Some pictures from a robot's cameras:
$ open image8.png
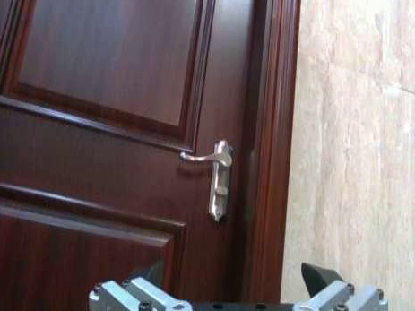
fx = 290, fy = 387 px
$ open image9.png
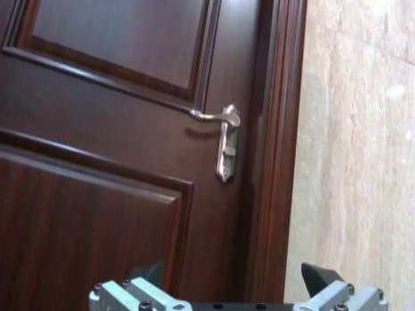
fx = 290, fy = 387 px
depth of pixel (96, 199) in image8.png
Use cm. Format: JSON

{"answer_cm": 62.5}

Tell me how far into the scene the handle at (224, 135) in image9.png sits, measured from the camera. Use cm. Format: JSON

{"answer_cm": 69.1}

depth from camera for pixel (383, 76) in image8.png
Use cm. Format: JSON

{"answer_cm": 70.3}

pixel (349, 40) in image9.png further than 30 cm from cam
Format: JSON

{"answer": true}

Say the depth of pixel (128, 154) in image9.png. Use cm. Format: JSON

{"answer_cm": 64.5}

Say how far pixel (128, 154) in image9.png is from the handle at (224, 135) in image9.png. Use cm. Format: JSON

{"answer_cm": 22.0}

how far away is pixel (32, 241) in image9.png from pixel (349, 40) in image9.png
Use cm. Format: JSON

{"answer_cm": 77.9}

